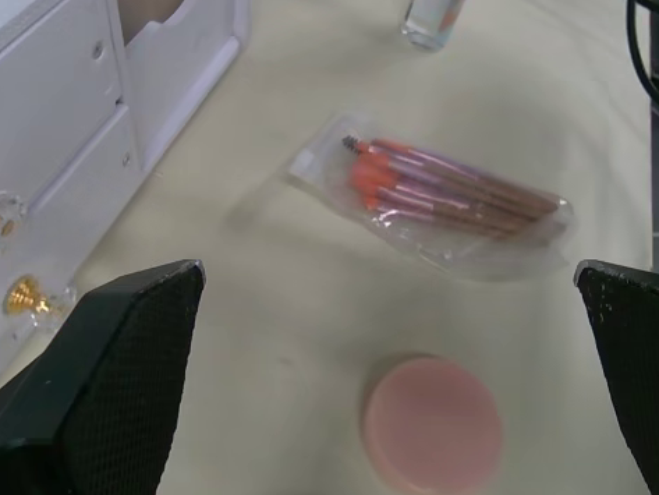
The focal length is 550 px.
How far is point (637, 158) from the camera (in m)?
0.34
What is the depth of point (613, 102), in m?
0.37
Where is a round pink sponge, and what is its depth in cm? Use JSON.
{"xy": [432, 428], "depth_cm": 21.6}
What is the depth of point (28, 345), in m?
0.20
